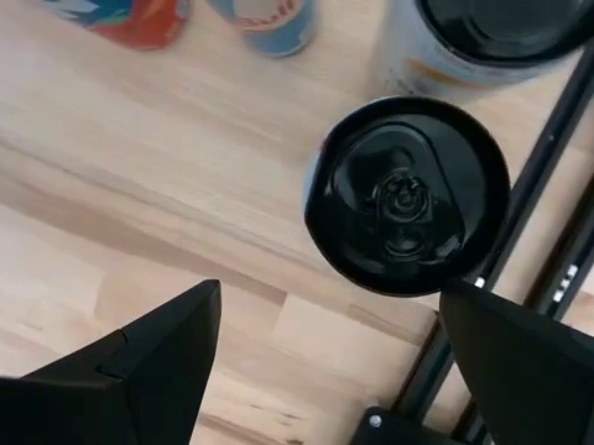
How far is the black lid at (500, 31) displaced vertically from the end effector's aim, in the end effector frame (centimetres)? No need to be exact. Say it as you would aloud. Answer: seven centimetres up
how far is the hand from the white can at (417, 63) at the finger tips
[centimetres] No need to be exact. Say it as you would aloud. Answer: seven centimetres
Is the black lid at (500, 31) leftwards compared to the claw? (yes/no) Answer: no
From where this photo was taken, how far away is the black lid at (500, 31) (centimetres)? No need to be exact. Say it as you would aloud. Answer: ten centimetres
